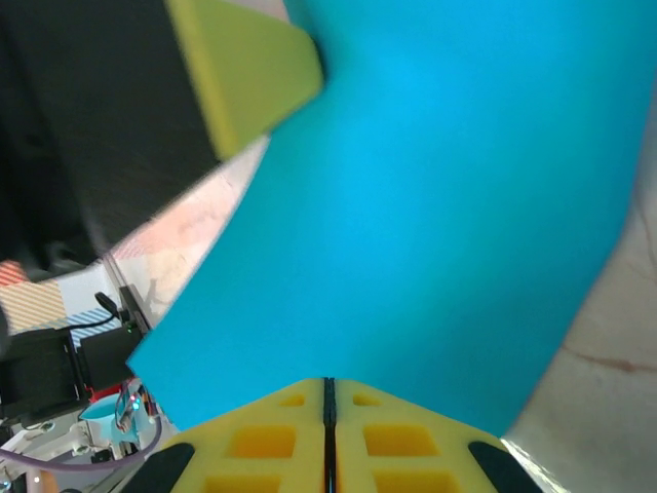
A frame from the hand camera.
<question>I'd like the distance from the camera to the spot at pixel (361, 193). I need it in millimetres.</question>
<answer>approximately 107 mm</answer>
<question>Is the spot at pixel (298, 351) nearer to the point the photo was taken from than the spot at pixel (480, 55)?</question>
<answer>no</answer>
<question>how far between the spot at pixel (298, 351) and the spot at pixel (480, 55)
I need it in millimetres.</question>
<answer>approximately 107 mm</answer>
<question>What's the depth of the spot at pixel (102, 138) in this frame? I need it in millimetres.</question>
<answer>approximately 82 mm</answer>
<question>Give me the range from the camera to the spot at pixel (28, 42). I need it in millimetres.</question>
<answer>approximately 75 mm</answer>
